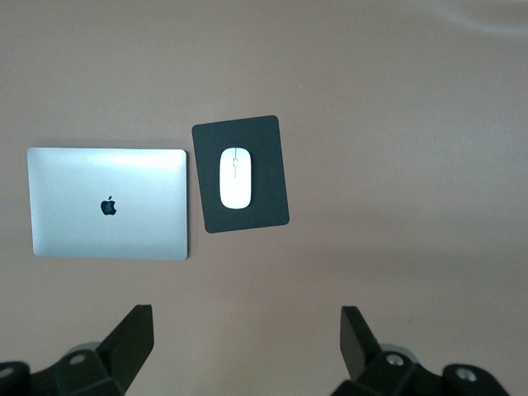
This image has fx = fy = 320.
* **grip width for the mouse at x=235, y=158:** 5.9 centimetres
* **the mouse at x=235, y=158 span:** 11.4 centimetres
